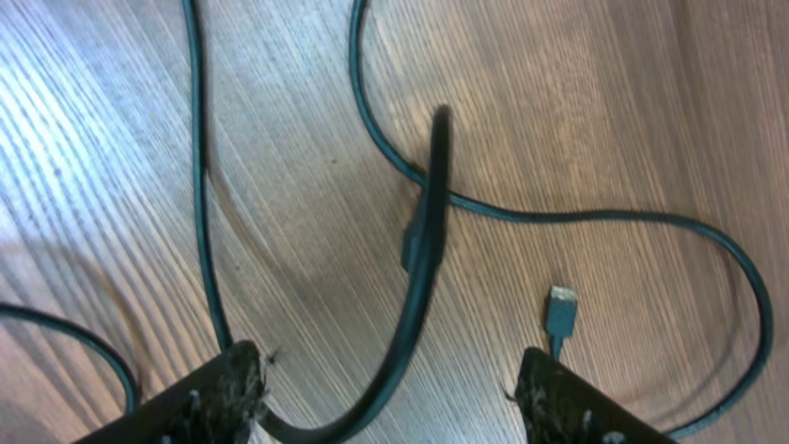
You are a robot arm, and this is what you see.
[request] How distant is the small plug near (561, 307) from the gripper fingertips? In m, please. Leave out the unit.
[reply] 0.153
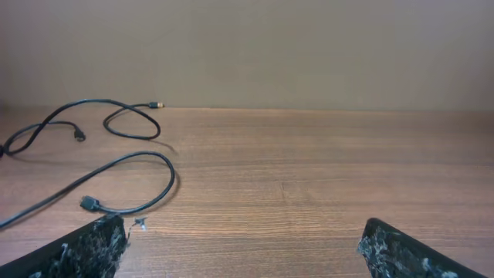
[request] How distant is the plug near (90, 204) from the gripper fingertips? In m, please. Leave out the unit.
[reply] 0.309
